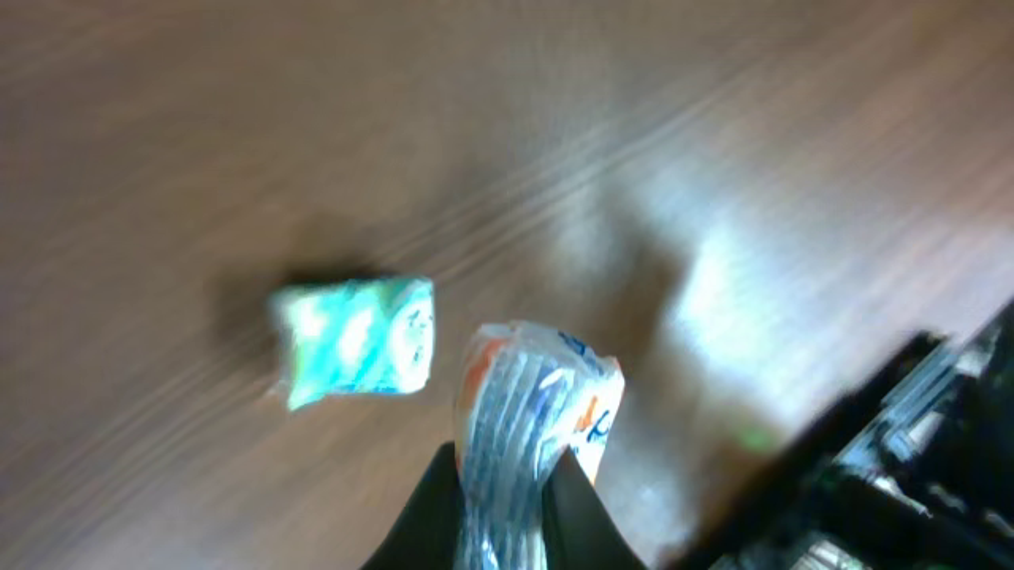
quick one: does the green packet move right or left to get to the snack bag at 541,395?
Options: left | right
right
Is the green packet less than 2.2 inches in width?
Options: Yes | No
No
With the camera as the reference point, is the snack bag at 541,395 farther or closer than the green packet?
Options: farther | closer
closer
